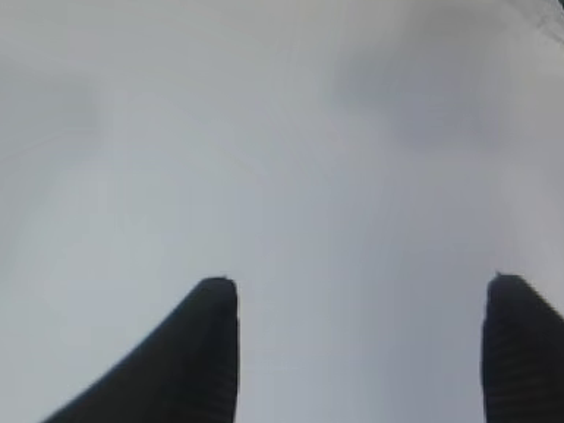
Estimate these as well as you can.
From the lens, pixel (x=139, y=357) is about 9.6cm away.
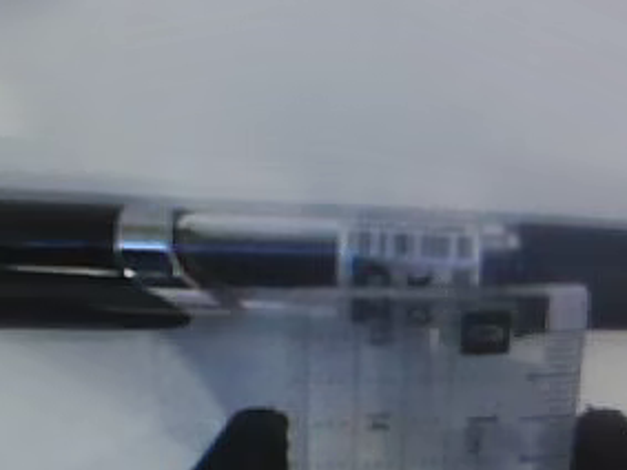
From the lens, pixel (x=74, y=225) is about 11.8cm away.
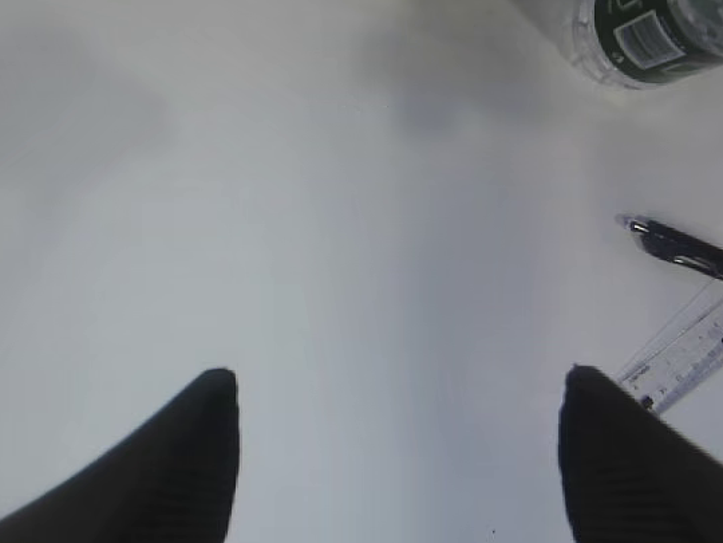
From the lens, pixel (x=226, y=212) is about 30.1cm away.
